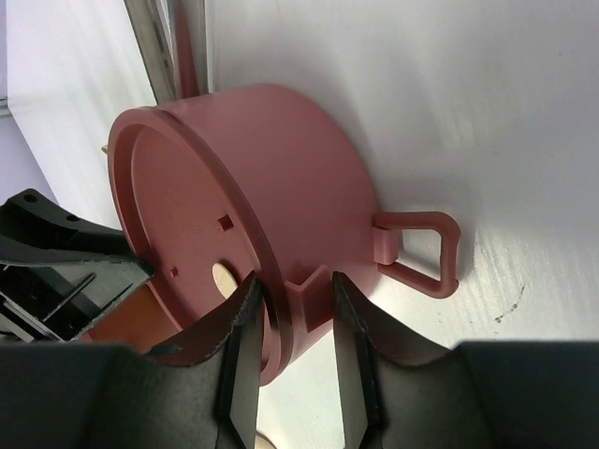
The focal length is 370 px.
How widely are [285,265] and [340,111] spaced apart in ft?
0.253

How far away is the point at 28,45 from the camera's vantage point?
0.481 metres

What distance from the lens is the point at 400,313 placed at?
0.192 m

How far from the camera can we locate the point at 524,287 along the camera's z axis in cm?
13.8

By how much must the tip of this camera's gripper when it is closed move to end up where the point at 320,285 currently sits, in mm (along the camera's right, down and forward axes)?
(8, 2, -14)

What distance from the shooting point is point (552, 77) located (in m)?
0.106

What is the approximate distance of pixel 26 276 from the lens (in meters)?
0.228

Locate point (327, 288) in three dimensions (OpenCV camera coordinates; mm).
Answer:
(9, 23, 138)

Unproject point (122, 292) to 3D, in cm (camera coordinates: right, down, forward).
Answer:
(-11.9, 4.2, 23.9)

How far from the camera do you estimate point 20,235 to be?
9.51 inches

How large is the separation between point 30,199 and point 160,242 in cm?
12.0

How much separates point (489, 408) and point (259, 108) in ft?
0.477

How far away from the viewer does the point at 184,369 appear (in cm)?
4.6

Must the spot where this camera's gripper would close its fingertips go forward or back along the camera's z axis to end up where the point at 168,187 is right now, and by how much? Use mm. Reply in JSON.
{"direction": "forward", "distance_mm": 35}

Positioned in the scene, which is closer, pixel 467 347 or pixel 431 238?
pixel 467 347

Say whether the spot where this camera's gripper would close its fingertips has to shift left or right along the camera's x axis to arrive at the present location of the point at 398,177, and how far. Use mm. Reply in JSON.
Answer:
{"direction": "right", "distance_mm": 43}

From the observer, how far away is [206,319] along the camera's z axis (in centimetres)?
9.3

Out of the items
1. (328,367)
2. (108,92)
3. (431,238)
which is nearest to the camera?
(431,238)

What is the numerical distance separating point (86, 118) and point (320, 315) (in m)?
0.429

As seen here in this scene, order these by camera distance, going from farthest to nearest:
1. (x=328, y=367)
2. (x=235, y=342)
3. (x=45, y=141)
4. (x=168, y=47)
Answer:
(x=45, y=141) → (x=328, y=367) → (x=168, y=47) → (x=235, y=342)

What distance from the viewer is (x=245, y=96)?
0.528 feet

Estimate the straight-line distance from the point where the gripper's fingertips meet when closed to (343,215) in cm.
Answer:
3.2

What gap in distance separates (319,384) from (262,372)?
0.437 feet

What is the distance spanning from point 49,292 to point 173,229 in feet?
0.341

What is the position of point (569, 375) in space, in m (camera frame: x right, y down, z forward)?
(0.024, 0.013, 0.032)

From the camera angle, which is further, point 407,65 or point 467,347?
point 407,65
